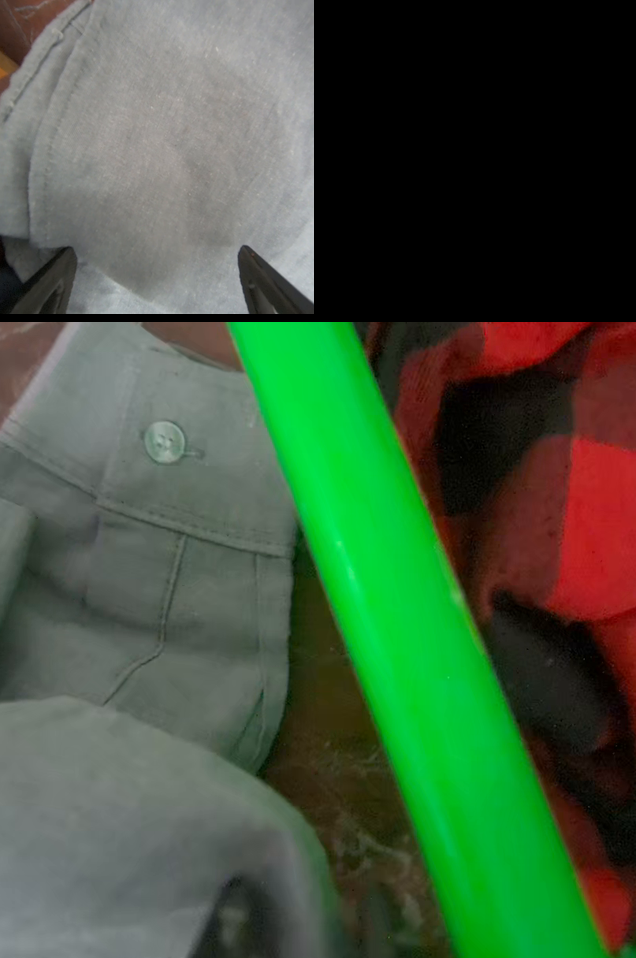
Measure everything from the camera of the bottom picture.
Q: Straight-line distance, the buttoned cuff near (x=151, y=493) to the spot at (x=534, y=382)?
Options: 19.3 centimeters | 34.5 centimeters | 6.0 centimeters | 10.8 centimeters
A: 10.8 centimeters
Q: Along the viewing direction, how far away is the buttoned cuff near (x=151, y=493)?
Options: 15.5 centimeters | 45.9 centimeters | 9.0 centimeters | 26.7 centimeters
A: 15.5 centimeters
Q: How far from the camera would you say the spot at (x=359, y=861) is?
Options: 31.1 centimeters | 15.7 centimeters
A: 15.7 centimeters
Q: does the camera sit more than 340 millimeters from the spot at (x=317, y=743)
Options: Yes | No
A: No
